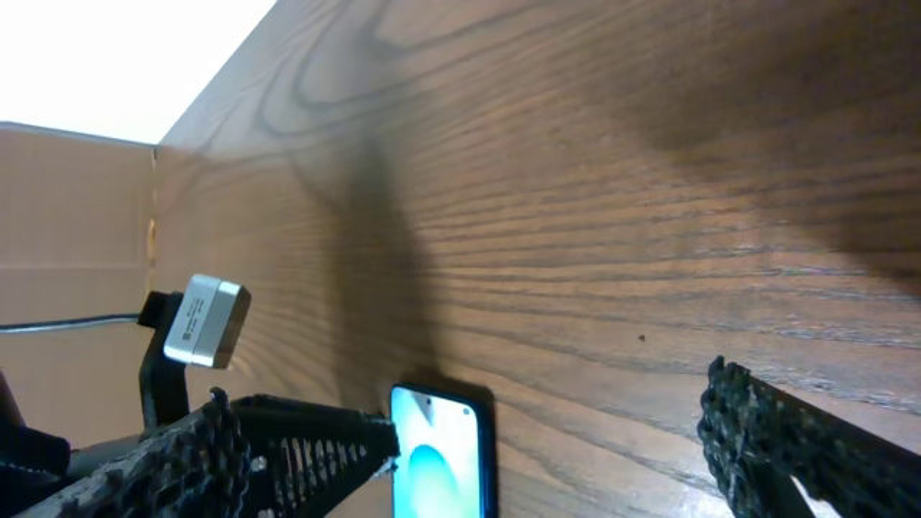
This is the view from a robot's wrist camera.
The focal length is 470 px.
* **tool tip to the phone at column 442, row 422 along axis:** 0.106 m
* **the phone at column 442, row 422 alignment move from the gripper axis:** left by 0.007 m; down by 0.101 m
